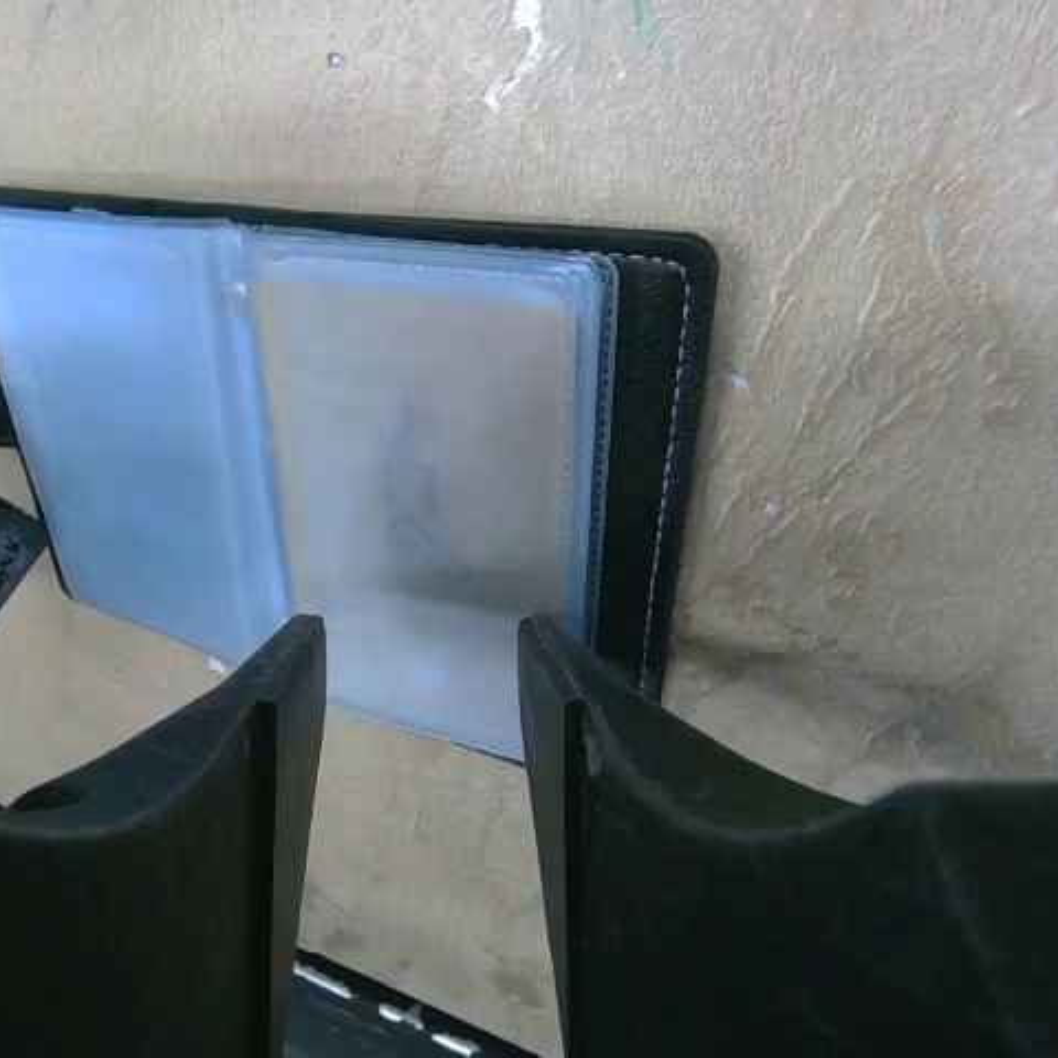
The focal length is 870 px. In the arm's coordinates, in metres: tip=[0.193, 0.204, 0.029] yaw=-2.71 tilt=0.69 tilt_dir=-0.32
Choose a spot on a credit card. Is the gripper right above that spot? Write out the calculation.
Credit card: at (415, 474)
Spot straight below the gripper: (451, 607)
Error right in the picture ≈ -0.006 m
Error up in the picture ≈ 0.025 m
Picture right, in the arm's axes = (cos(yaw), sin(yaw)) = (cos(-2.71), sin(-2.71)) = (-0.908, -0.418)
Picture up, in the arm's axes = (-sin(yaw), cos(yaw)) = (0.418, -0.908)
Move = error right × picture right + error up × picture up = -0.006 × (-0.908, -0.418) + 0.025 × (0.418, -0.908) = (0.016, -0.020) m
Target = tip + move = (0.193, 0.204) + (0.016, -0.020) = (0.209, 0.184) m
Length of the move = √(0.016² + (-0.020)²) = 0.026 m
Lined up (within 0.02 m)? 0.026 ≥ 0.02, so no
